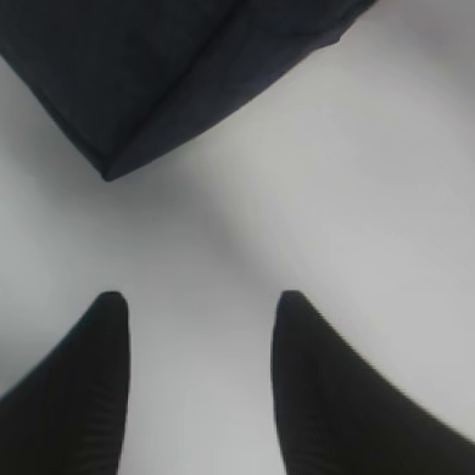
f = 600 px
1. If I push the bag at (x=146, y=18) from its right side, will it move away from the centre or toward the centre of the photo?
Away from the centre
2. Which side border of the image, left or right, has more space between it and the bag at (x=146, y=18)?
Right
